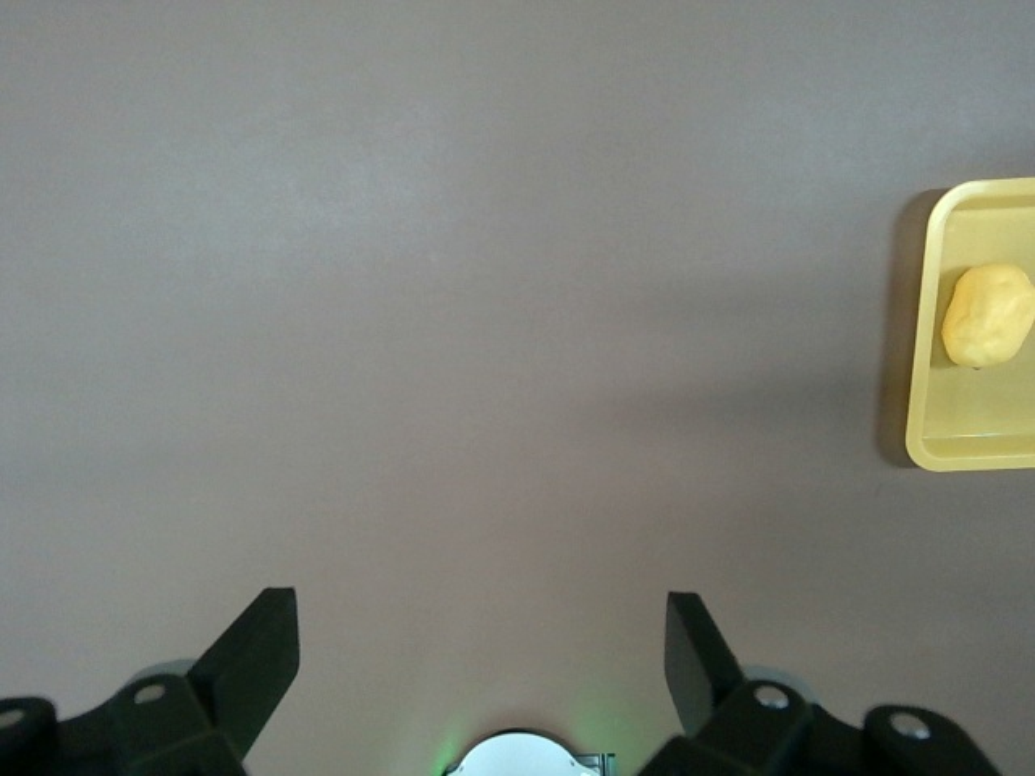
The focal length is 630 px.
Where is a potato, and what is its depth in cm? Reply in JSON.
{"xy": [987, 314], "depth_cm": 53.5}
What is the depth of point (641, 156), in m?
0.55
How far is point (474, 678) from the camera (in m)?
0.67
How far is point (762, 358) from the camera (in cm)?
58.6
